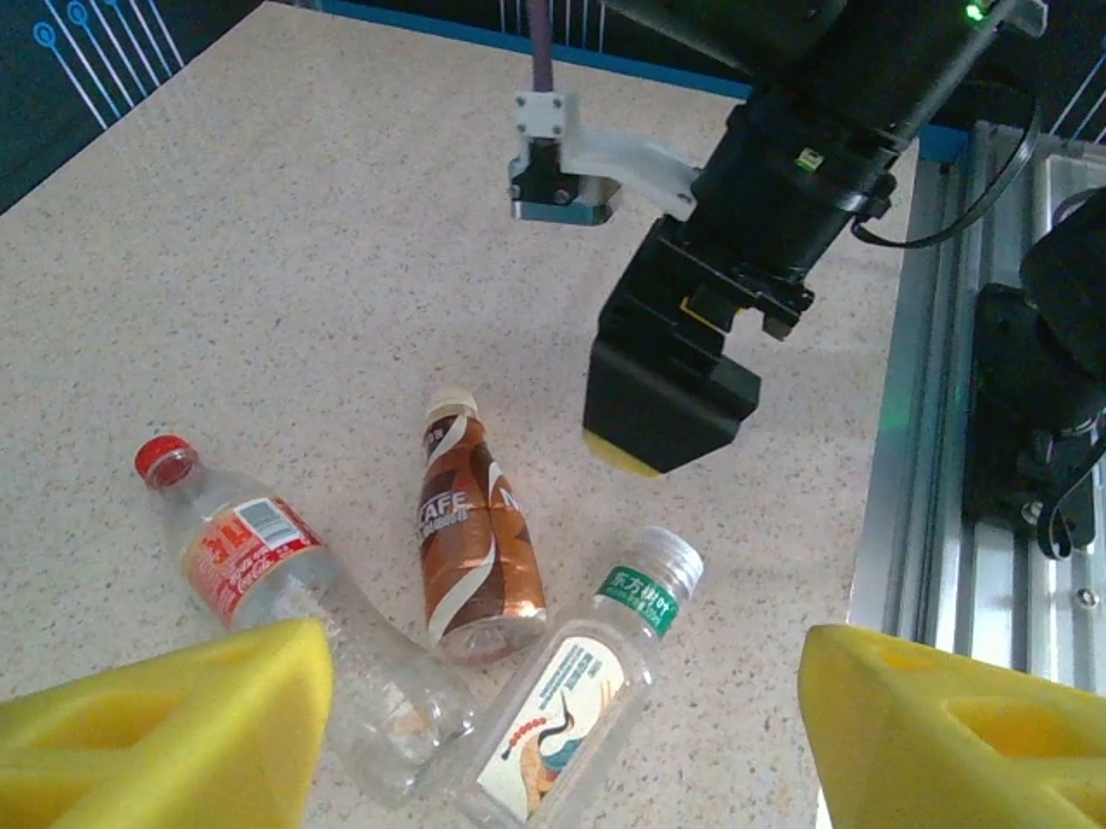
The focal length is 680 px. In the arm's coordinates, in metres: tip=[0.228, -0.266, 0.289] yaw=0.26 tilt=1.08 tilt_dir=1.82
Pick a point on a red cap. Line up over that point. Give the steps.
Red cap: at (163, 444)
Spot straight below the gripper: (559, 804)
Gap right in the picture ~ -0.228 m
Gap up in the picture ~ 0.175 m
Picture right, in the arm's axes = (cos(yaw), sin(yaw)) = (cos(0.26), sin(0.26)) = (0.966, 0.257)
Picture up, in the arm's axes = (-sin(yaw), cos(yaw)) = (-0.257, 0.966)
Move = gap right * picture right + gap up * picture up = -0.228 * (0.966, 0.257) + 0.175 * (-0.257, 0.966) = (-0.265, 0.110) m
Target = tip + move = (0.228, -0.266) + (-0.265, 0.110) = (-0.037, -0.156) m
Length of the move = sqrt((-0.265)**2 + 0.110**2) = 0.287 m
Lined up before the move (within 0.02 m)? 0.287 >= 0.02, so no
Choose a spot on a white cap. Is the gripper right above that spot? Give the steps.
White cap: at (446, 396)
Spot straight below the gripper: (559, 804)
Gap right in the picture ~ -0.071 m
Gap up in the picture ~ 0.222 m
Picture right, in the arm's axes = (cos(yaw), sin(yaw)) = (cos(0.26), sin(0.26)) = (0.966, 0.257)
Picture up, in the arm's axes = (-sin(yaw), cos(yaw)) = (-0.257, 0.966)
Move = gap right * picture right + gap up * picture up = -0.071 * (0.966, 0.257) + 0.222 * (-0.257, 0.966) = (-0.126, 0.196) m
Target = tip + move = (0.228, -0.266) + (-0.126, 0.196) = (0.102, -0.070) m
Length of the move = sqrt((-0.126)**2 + 0.196**2) = 0.233 m
Lined up (within 0.02 m)? 0.233 >= 0.02, so no
